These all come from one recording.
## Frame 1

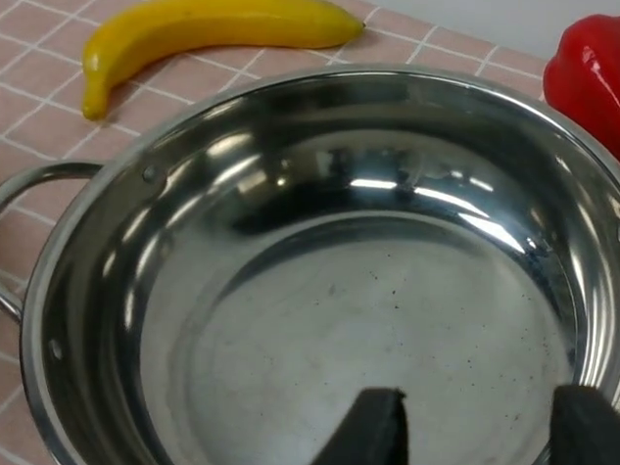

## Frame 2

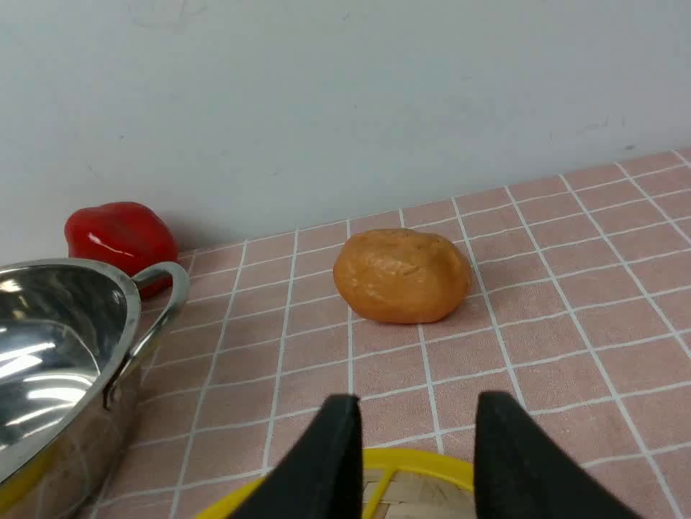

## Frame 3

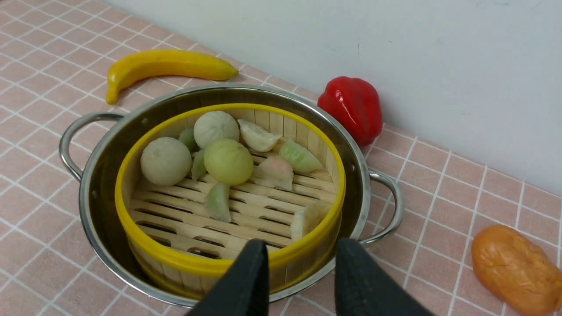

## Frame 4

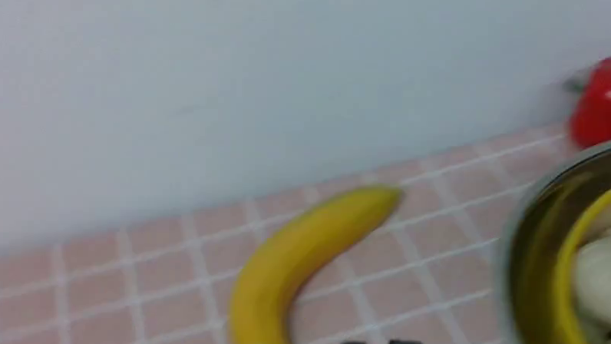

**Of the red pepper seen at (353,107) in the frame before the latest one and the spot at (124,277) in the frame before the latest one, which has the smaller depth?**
The spot at (124,277) in the frame before the latest one

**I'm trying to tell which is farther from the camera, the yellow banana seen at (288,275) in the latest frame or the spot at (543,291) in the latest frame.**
The yellow banana seen at (288,275) in the latest frame

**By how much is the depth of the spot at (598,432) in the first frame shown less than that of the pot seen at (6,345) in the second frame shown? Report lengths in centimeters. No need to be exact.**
40 cm

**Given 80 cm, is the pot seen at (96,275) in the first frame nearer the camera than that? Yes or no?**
Yes

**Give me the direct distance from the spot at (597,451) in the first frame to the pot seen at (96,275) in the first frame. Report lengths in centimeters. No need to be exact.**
About 37 cm

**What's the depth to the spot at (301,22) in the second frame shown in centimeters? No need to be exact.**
About 53 cm

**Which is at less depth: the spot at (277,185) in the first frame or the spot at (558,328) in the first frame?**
The spot at (558,328) in the first frame

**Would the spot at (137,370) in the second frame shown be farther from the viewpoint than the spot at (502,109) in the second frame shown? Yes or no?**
No

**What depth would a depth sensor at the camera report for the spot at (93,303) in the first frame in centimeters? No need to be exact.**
About 43 cm

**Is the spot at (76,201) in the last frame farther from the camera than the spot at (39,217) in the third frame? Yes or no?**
Yes

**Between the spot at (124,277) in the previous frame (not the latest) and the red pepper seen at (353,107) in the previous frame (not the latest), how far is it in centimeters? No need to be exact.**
About 32 cm

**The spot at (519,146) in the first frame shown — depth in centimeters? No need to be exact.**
About 46 cm

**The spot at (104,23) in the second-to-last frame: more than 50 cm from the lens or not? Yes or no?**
Yes

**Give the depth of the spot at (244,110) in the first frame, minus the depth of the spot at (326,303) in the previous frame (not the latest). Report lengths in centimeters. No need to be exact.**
9 cm

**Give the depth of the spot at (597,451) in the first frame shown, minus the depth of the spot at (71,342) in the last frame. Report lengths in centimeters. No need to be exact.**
-35 cm

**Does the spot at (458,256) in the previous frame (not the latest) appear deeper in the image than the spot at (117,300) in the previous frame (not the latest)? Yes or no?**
Yes

